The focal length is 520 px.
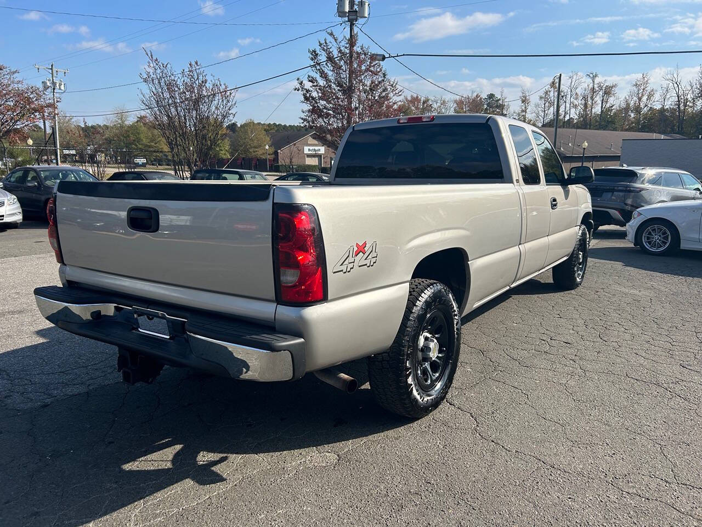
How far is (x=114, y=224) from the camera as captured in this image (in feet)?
10.4

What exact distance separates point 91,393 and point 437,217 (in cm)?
283

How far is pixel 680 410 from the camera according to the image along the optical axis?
3613 mm

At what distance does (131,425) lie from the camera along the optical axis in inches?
133

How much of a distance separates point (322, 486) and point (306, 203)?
148cm

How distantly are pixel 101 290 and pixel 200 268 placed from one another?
103cm

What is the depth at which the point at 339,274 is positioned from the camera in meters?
2.64

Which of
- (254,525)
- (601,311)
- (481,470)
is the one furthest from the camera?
(601,311)

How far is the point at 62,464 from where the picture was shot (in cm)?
292

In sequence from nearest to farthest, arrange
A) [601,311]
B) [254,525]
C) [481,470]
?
[254,525] < [481,470] < [601,311]

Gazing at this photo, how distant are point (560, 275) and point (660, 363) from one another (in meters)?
2.50

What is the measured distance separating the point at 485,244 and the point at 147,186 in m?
2.52

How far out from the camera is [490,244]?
416 centimetres

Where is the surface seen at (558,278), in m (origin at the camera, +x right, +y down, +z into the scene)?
(2.77, 0.19, 6.92)

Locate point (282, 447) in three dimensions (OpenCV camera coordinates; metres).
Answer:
(-0.41, 1.11, 3.12)

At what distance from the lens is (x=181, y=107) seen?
859 inches

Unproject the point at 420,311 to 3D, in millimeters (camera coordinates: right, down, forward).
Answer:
(431, 296, 3188)

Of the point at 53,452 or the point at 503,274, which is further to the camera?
the point at 503,274

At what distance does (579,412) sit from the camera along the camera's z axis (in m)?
3.57

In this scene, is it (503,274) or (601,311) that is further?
(601,311)

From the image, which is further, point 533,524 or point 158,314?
point 158,314

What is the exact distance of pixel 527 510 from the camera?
8.32 ft

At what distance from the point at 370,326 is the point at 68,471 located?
185 cm
